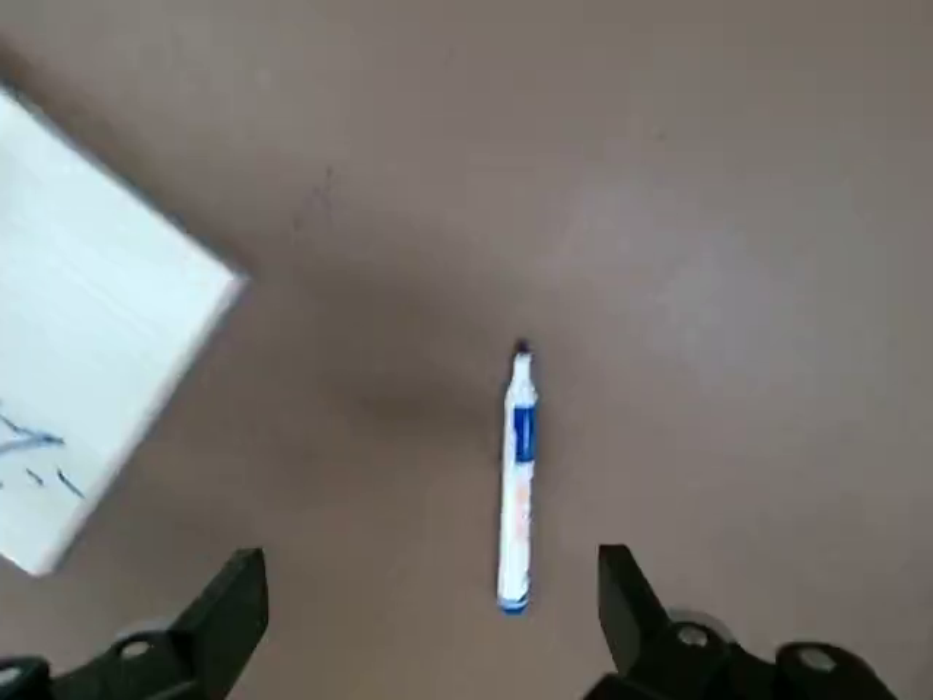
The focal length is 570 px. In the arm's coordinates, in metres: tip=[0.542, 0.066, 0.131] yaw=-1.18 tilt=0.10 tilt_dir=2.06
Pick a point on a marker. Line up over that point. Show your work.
Marker: at (515, 480)
Going straight down, the gripper lands at: (478, 430)
Offset right in the picture ≈ 0.019 m
Offset up in the picture ≈ -0.022 m
Picture right, in the arm's axes = (cos(yaw), sin(yaw)) = (cos(-1.18), sin(-1.18)) = (0.381, -0.925)
Picture up, in the arm's axes = (-sin(yaw), cos(yaw)) = (0.925, 0.381)
Move = offset right · picture right + offset up · picture up = 0.019 · (0.381, -0.925) + (-0.022) · (0.925, 0.381) = (-0.013, -0.026) m
Target = tip + move = (0.542, 0.066) + (-0.013, -0.026) = (0.529, 0.040) m
Distance to move = √((-0.013)² + (-0.026)²) = 0.029 m
Lined up to begin with (within 0.02 m)? 0.029 ≥ 0.02, so no
